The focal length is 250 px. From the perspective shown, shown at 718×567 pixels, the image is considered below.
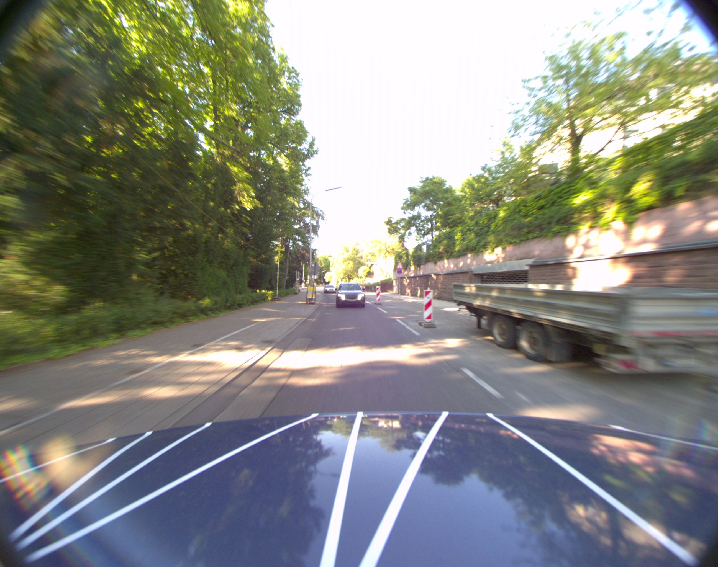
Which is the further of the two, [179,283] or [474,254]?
[474,254]

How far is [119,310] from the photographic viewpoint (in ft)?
22.9

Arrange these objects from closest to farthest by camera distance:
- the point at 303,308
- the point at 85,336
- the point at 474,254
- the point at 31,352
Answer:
the point at 31,352 < the point at 85,336 < the point at 303,308 < the point at 474,254

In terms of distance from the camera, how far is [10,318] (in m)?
4.61

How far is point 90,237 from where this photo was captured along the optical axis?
17.8 ft

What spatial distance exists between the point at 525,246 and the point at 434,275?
10570 mm

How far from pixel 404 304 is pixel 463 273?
15.5 feet

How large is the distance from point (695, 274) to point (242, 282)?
1640 cm

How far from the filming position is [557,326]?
13.4 feet

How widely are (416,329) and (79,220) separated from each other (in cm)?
931

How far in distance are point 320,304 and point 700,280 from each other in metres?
17.4

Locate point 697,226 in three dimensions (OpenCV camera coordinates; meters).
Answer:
(8.52, -1.52, 6.37)

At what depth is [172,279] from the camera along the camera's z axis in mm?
9665

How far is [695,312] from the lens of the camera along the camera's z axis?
3.09 meters

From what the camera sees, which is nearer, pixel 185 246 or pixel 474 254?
pixel 185 246

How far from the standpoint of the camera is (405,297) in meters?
26.7

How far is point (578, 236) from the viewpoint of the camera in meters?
9.68

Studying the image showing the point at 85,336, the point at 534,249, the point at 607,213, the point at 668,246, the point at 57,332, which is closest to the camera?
the point at 57,332

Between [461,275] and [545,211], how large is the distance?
691cm

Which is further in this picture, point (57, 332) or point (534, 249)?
point (534, 249)

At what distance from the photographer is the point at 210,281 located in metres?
10.7

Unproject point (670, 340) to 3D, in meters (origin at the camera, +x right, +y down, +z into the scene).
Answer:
(3.80, 0.66, 3.09)

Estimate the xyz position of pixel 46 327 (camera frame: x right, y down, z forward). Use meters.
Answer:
(-5.59, 0.74, 4.49)
